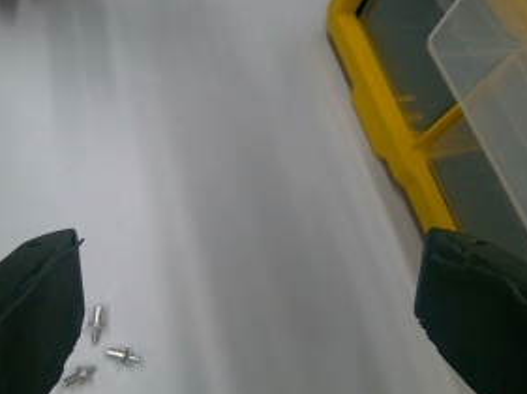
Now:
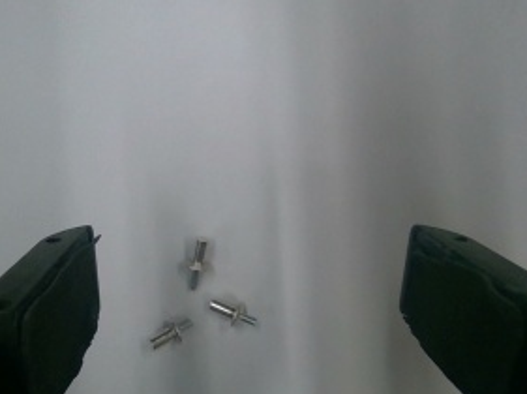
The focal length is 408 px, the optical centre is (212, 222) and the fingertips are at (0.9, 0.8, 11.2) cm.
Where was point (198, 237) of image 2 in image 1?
[97, 305]
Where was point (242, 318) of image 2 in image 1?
[130, 357]
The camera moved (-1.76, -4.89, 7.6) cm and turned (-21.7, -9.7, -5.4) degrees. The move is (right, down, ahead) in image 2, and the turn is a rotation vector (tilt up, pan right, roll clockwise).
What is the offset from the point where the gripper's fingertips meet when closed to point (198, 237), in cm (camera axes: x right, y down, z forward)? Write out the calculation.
Match in image 1: (97, 305)
Lens distortion: small
With the camera's turn undone = (97, 305) rotated by (21.7, 9.7, 5.4) degrees = (170, 141)
Parallax in y = 141 − 237 = -96 px
Pixels from centre = 141 − 222 = -81 px
Depth = (focal length × move down − pixels from centre × move ahead) / parallax = (408 × (-4.89) − (-81) × 7.6) / (-96) = (-1995.12 − (-615.6)) / (-96) = -1379.52 / (-96) = 14.4 cm
Right of the camera = (x − centre x) × depth / focal length = (198 − 212) × 14.4 / 408 = -0.5 cm
Down from the camera = (y − centre y) × depth / focal length = (237 − 222) × 14.4 / 408 = 0.5 cm
Offset = (right, down, depth) − fingertips = (-0.5, 0.5, 14.4) − (0.9, 0.8, 11.2) = (-1.4, -0.3, 3.2) cm
Between the fingers? no
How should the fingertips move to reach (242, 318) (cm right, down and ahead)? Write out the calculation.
Match in image 1: (130, 357)
Lens distortion: small
With the camera's turn undone = (130, 357) rotated by (21.7, 9.7, 5.4) degrees = (199, 192)
Parallax in y = 192 − 318 = -126 px
Pixels from centre = 192 − 222 = -30 px
Depth = (focal length × move down − pixels from centre × move ahead) / parallax = (408 × (-4.89) − (-30) × 7.6) / (-126) = (-1995.12 − (-228)) / (-126) = -1767.12 / (-126) = 14.0 cm
Right of the camera = (x − centre x) × depth / focal length = (242 − 212) × 14.0 / 408 = 1.0 cm
Down from the camera = (y − centre y) × depth / focal length = (318 − 222) × 14.0 / 408 = 3.3 cm
Offset = (right, down, depth) − fingertips = (1.0, 3.3, 14.0) − (0.9, 0.8, 11.2) = (0.1, 2.5, 2.8) cm
Between the fingers? no
